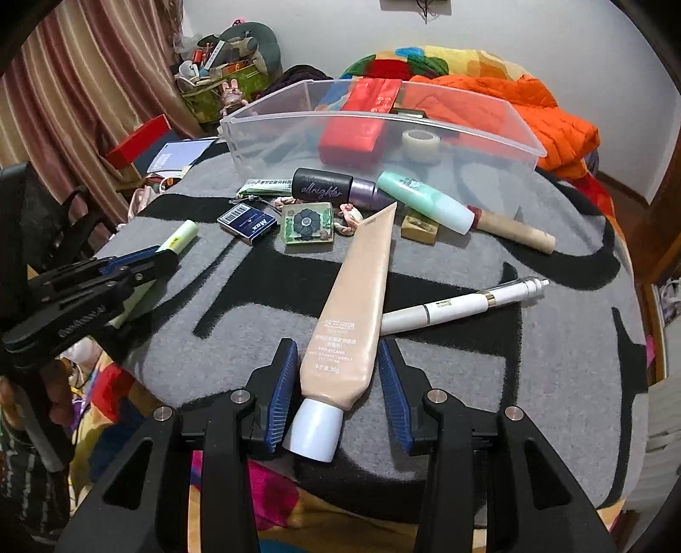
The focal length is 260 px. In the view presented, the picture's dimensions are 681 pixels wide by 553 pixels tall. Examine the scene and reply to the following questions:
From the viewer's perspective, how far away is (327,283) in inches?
6.18

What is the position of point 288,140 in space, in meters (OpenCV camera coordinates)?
(-0.037, -0.115, 0.189)

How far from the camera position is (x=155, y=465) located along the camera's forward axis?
0.042 metres

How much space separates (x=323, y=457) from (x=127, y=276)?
0.470ft

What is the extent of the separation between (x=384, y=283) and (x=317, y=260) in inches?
2.11

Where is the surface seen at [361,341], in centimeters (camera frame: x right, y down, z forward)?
(1.2, 2.6, 11.2)

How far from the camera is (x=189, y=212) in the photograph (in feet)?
0.752

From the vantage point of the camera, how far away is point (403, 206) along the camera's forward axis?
0.178 meters

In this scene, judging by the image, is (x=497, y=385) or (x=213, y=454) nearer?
(x=213, y=454)

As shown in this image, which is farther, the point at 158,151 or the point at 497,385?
the point at 158,151

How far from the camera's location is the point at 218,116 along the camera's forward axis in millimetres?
1463

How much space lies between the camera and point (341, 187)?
0.180 metres

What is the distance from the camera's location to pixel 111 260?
0.148 meters

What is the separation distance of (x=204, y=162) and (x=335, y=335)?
338 millimetres

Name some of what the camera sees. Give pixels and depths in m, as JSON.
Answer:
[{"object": "mint bottle", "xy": [426, 202], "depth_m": 0.161}, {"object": "blue box", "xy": [249, 221], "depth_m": 0.193}, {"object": "white pen", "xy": [460, 306], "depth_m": 0.124}, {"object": "beige tube", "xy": [358, 306], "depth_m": 0.124}, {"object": "green flowered tile", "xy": [307, 223], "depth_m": 0.172}, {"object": "red box", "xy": [358, 128], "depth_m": 0.161}]

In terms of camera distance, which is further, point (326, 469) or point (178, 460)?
point (326, 469)

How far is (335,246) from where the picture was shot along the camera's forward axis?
0.578ft

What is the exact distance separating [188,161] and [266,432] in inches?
36.49
